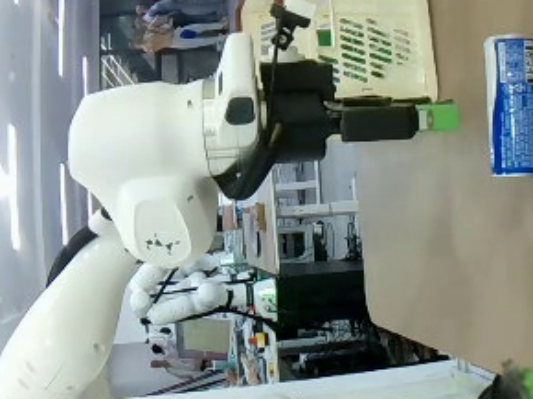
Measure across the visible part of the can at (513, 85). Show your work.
Actual size ≈ 13.1 cm
Edge pixels: (510, 35), (519, 174)
Apparent size = √((519 − 510)² + (174 − 35)²) = 139 px
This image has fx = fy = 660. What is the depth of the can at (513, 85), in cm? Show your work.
Depth = focal length × actual size / apparent size = 660 × 13.1 / 139 = 62.2 cm
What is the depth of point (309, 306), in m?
3.186
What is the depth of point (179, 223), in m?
0.568
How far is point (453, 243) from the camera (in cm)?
83.3
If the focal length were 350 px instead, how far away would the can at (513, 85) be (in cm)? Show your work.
Depth = focal length × actual size / apparent size = 350 × 13.1 / 139 = 33.0 cm
